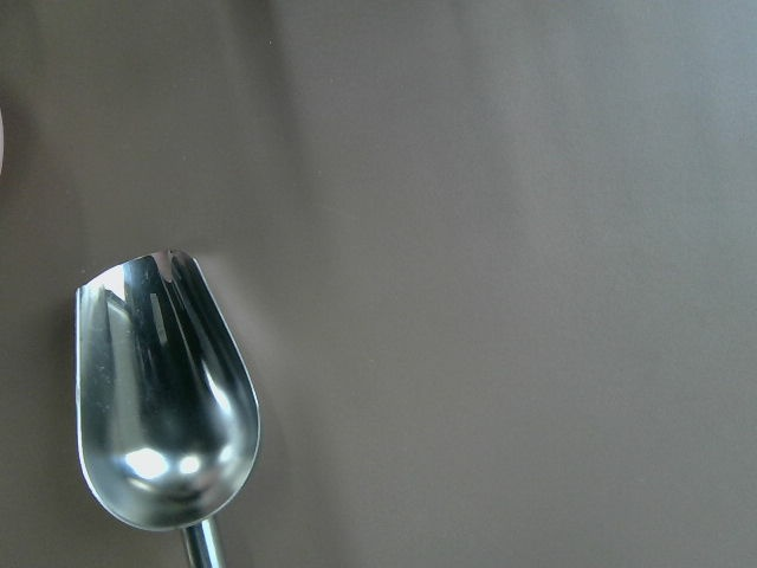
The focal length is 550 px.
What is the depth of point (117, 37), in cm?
31.9
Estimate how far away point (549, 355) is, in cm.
32.2
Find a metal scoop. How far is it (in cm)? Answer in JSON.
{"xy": [160, 402], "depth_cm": 29.8}
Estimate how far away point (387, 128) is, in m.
0.319
